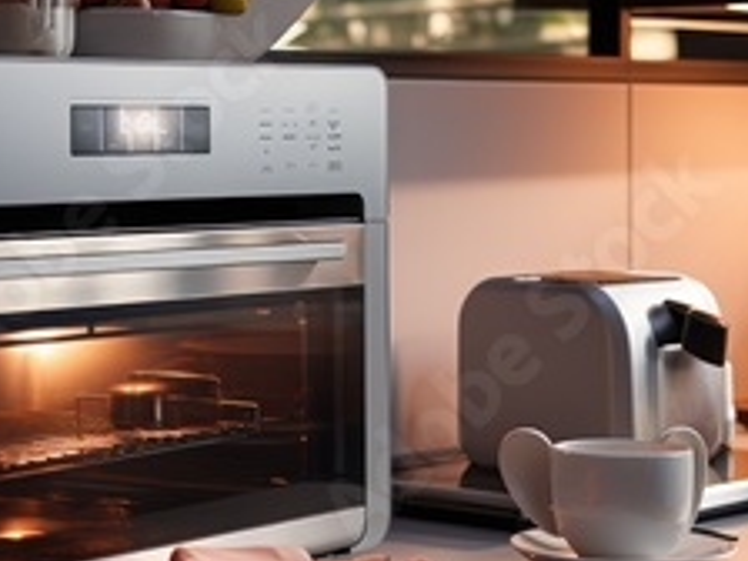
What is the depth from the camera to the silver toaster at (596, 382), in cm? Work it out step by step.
Edges: (457, 369), (730, 369)
Real size parallel to the image plane ≈ 26.5 cm
Size in pixels = 730 − 457 = 273 px
Focal length ≈ 2480 px
Distance from the camera = focal length × real size ÷ size in pixels = 2480 × 26.5 ÷ 273 = 240.7 cm
